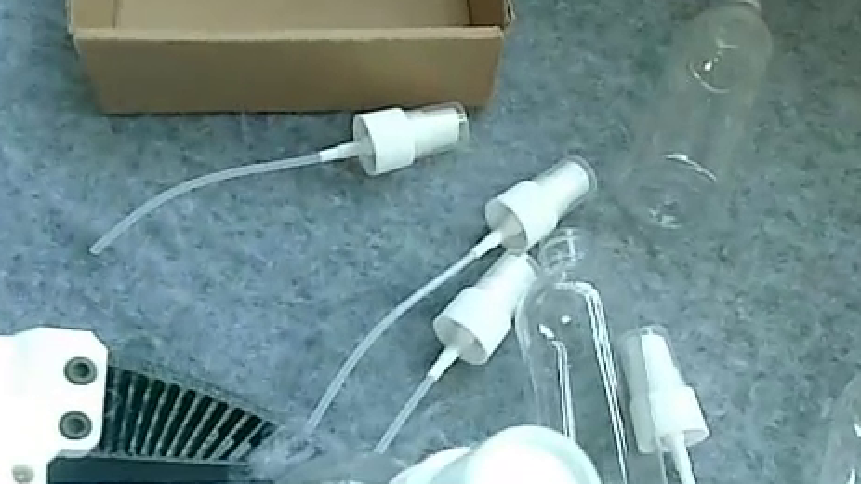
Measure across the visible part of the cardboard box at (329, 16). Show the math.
True size ≈ 15.5 cm
Edge pixels: (67, 16), (512, 16)
Apparent size = 512 - 67 = 445 px
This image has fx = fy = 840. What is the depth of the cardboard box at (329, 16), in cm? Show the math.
Distance = focal length · true size / apparent size = 840 · 15.5 / 445 = 29.3 cm
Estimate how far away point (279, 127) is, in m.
0.327
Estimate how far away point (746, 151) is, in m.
0.349
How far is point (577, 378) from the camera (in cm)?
29.7
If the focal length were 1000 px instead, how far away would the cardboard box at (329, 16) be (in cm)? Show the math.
Distance = focal length · true size / apparent size = 1000 · 15.5 / 445 = 34.8 cm
